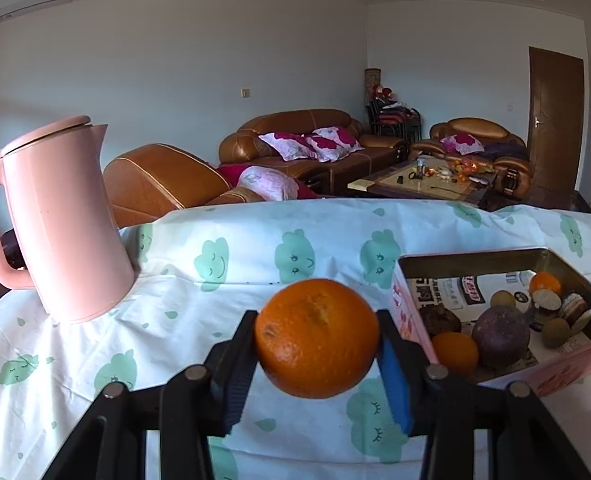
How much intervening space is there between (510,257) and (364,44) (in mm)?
4856

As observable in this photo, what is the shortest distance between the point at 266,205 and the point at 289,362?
0.915ft

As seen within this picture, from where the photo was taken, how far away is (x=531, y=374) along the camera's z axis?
116 mm

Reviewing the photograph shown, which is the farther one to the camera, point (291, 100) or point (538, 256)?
point (291, 100)

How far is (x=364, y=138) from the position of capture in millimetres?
3391

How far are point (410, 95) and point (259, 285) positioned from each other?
4.534 m

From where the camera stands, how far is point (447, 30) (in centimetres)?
298.2

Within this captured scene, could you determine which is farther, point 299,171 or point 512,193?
point 512,193

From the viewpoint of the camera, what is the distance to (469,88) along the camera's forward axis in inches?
125.38

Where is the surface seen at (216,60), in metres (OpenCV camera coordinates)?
(-0.770, -1.671, 2.248)

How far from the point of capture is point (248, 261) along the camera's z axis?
32.0 cm

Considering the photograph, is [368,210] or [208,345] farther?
[368,210]

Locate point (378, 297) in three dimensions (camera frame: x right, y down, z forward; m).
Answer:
(0.081, 0.057, 0.272)

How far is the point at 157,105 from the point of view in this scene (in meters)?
1.996

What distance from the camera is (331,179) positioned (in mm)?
2318

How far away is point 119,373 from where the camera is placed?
196mm

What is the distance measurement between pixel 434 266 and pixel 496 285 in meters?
0.085

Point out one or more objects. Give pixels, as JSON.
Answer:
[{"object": "tall pink plastic kettle", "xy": [60, 223]}]
